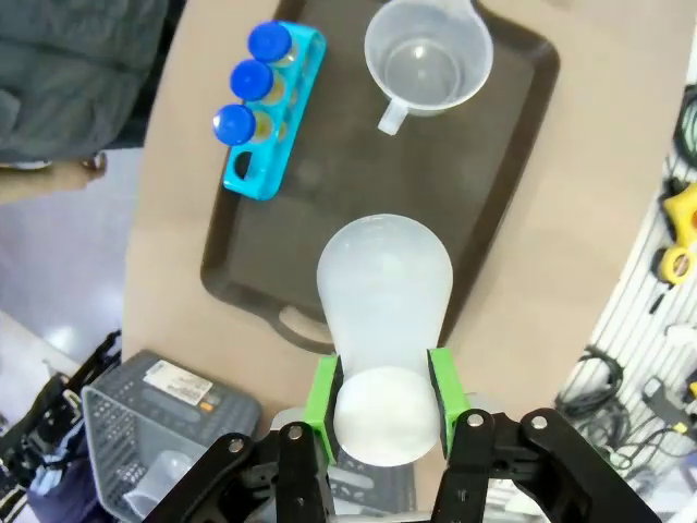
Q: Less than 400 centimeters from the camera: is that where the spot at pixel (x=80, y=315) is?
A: yes
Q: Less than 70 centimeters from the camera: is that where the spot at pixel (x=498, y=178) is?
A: yes
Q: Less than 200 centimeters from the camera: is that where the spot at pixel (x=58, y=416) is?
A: yes
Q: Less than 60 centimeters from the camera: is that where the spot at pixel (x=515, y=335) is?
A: yes
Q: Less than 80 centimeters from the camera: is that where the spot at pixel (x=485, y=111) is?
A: yes
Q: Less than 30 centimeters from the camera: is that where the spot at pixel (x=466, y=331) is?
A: no
